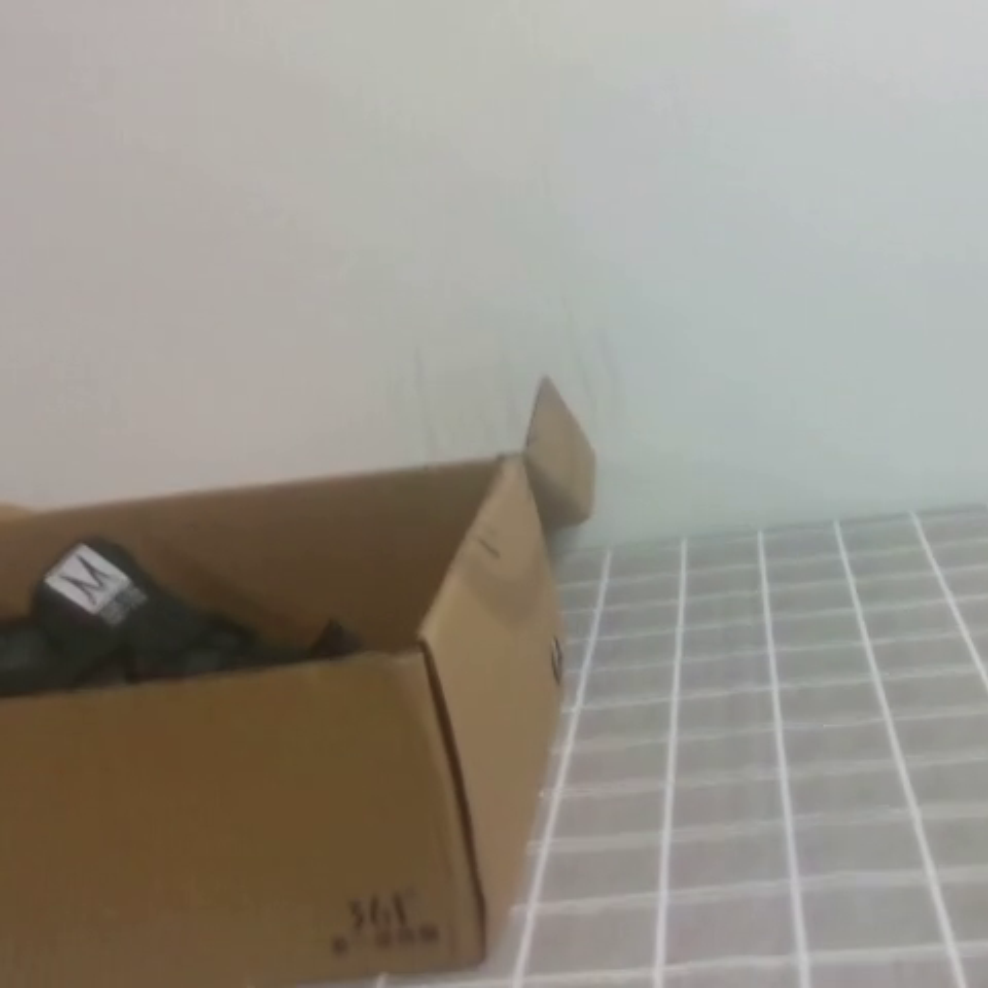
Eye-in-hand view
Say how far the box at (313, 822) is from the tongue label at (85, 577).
8.4 inches
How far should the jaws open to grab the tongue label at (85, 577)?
1.1 inches
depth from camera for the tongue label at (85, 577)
21.8 inches
